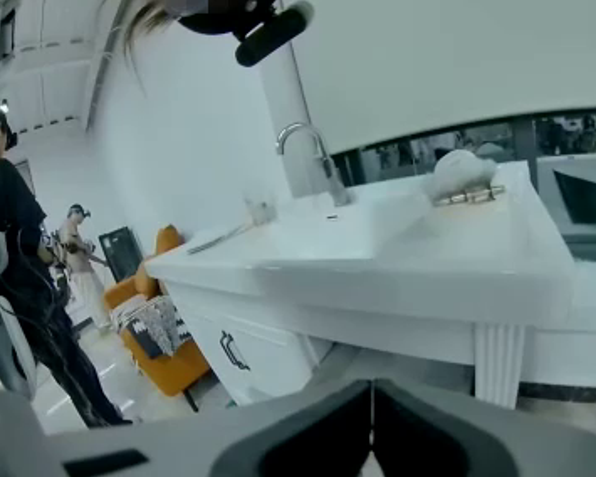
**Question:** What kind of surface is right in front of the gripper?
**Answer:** It is a white countertop with a sink built into it.

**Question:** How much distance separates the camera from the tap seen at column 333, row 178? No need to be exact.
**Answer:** ~68 centimeters.

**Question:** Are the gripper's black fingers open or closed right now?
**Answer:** They look closed.

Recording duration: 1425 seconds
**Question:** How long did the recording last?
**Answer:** 1425 seconds

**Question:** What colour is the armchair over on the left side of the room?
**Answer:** The armchair is orange.

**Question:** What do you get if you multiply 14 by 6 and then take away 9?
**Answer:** You get 75, because 14 times 6 is 84 and 84 minus 9 is 75.

